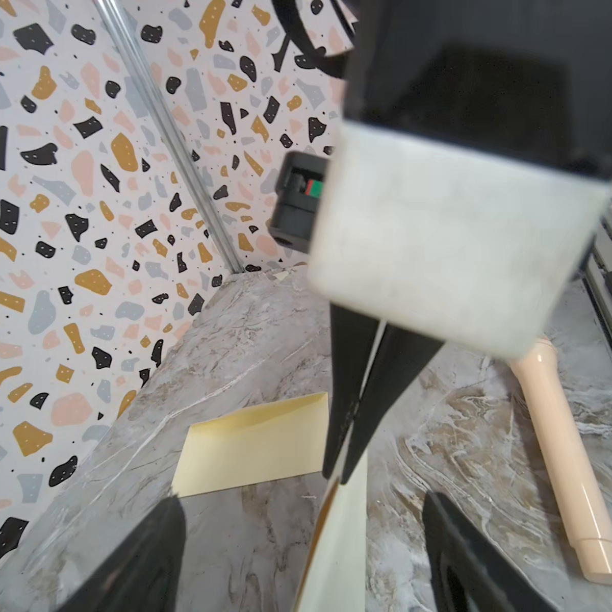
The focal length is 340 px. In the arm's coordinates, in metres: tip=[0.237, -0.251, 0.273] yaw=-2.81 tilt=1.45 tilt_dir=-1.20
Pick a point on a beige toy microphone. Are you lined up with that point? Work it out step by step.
Beige toy microphone: pixel (594, 542)
Going straight down, the gripper lands: below the picture
Error right in the picture ≈ 0.145 m
Error up in the picture ≈ 0.072 m
Picture right, in the arm's axes = (cos(yaw), sin(yaw)) = (cos(-2.81), sin(-2.81)) = (-0.946, -0.326)
Picture up, in the arm's axes = (-sin(yaw), cos(yaw)) = (0.326, -0.946)
Move = error right × picture right + error up × picture up = 0.145 × (-0.946, -0.326) + 0.072 × (0.326, -0.946) = (-0.114, -0.115) m
Goal = tip + move = (0.237, -0.251) + (-0.114, -0.115) = (0.123, -0.366) m
Length of the move = √((-0.114)² + (-0.115)²) = 0.162 m
Lined up (within 0.02 m)? 0.162 ≥ 0.02, so no
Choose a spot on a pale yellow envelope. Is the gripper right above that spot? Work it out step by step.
Pale yellow envelope: pixel (265, 442)
Going straight down, the gripper lands: below the picture
Error right in the picture ≈ -0.139 m
Error up in the picture ≈ 0.246 m
Picture right, in the arm's axes = (cos(yaw), sin(yaw)) = (cos(-2.81), sin(-2.81)) = (-0.946, -0.326)
Picture up, in the arm's axes = (-sin(yaw), cos(yaw)) = (0.326, -0.946)
Move = error right × picture right + error up × picture up = -0.139 × (-0.946, -0.326) + 0.246 × (0.326, -0.946) = (0.212, -0.187) m
Goal = tip + move = (0.237, -0.251) + (0.212, -0.187) = (0.449, -0.438) m
Length of the move = √(0.212² + (-0.187)²) = 0.283 m
Lined up (within 0.02 m)? 0.283 ≥ 0.02, so no
